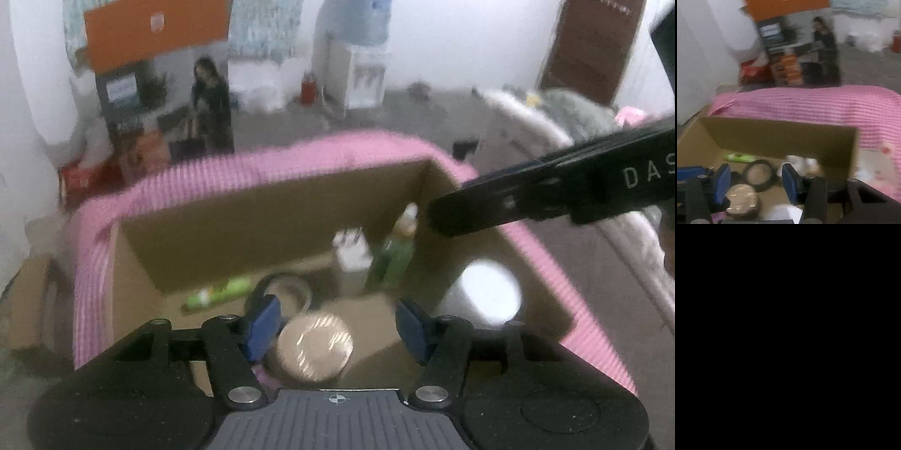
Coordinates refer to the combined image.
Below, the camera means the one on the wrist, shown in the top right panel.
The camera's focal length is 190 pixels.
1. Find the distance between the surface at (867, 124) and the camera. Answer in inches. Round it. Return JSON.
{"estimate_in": 14}
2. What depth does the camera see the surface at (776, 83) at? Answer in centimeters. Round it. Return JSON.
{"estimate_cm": 124}
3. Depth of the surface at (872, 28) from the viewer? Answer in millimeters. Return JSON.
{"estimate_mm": 1398}
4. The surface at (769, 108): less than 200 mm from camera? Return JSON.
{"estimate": false}
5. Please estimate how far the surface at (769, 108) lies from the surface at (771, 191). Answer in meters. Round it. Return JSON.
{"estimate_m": 0.20}
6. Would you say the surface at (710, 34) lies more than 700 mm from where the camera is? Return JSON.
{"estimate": true}
